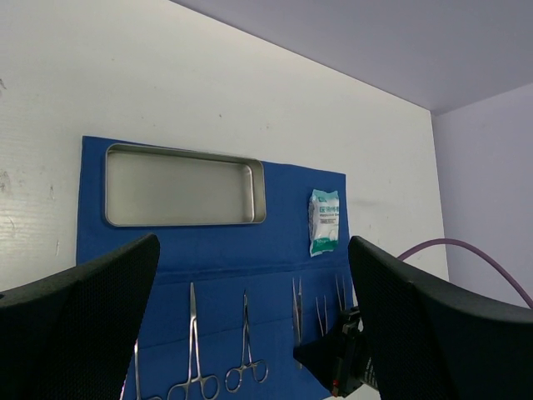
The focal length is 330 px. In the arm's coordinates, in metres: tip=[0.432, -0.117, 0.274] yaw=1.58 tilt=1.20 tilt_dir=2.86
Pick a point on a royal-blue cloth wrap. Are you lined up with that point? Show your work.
Royal-blue cloth wrap: at (291, 208)
Spot straight below the gripper: (119, 259)
Gap right in the picture ≈ 0.244 m
Gap up in the picture ≈ 0.087 m
Picture right, in the arm's axes = (cos(yaw), sin(yaw)) = (cos(1.58), sin(1.58)) = (-0.009, 1.000)
Picture up, in the arm's axes = (-sin(yaw), cos(yaw)) = (-1.000, -0.009)
Move = gap right × picture right + gap up × picture up = 0.244 × (-0.009, 1.000) + 0.087 × (-1.000, -0.009) = (-0.089, 0.243) m
Target = tip + move = (0.432, -0.117) + (-0.089, 0.243) = (0.343, 0.126) m
Length of the move = √((-0.089)² + 0.243²) = 0.259 m
Lined up (within 0.02 m)? 0.259 ≥ 0.02, so no
